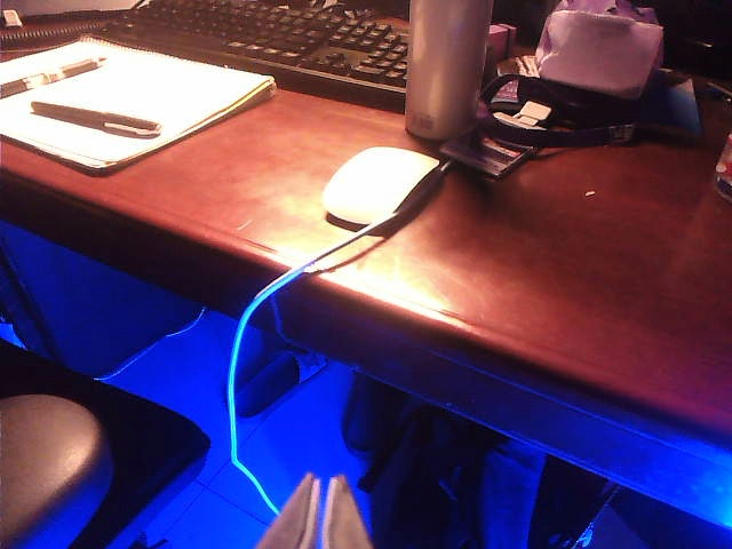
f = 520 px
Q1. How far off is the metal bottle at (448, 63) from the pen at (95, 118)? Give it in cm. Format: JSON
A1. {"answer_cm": 31}

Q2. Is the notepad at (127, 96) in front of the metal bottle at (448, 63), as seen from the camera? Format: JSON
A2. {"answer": false}

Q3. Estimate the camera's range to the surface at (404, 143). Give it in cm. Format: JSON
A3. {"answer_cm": 46}

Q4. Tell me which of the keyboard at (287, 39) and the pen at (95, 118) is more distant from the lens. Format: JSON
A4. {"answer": "keyboard"}

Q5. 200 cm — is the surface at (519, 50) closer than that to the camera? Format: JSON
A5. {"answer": true}

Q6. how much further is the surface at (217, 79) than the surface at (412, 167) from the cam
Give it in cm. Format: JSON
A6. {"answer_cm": 15}

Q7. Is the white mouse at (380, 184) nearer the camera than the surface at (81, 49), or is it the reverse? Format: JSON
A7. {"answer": "white mouse at (380, 184)"}

